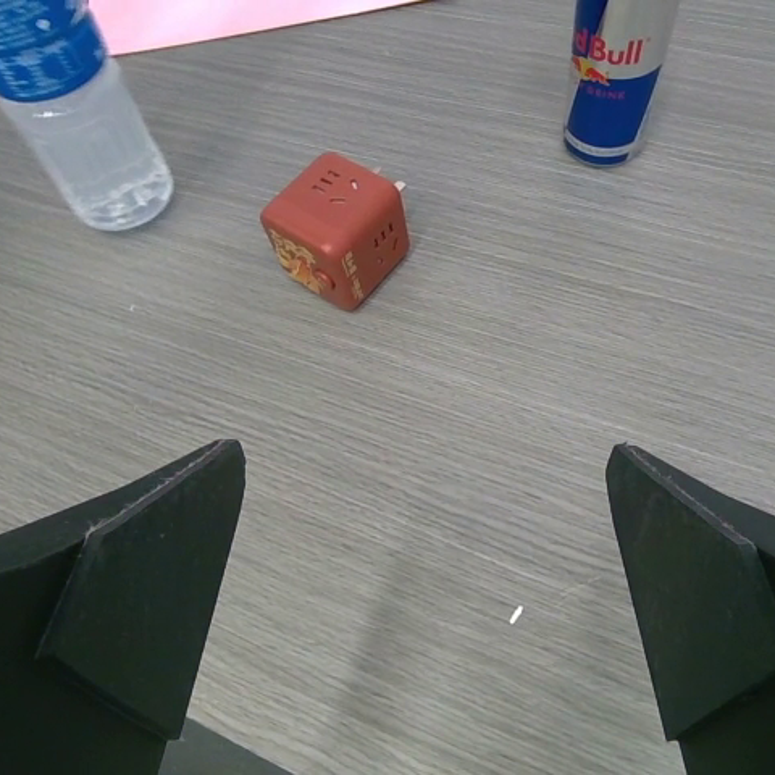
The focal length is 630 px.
Could you tell me the width of the small reddish-brown box?
A: 8 cm B: 4 cm
A
What's the 3D distance the small reddish-brown box near (x=336, y=225) to the Red Bull can near (x=619, y=47)?
A: 60 cm B: 32 cm C: 17 cm D: 9 cm
C
At what distance from the camera does the small reddish-brown box appear?
A: 54 cm B: 19 cm C: 90 cm D: 32 cm
D
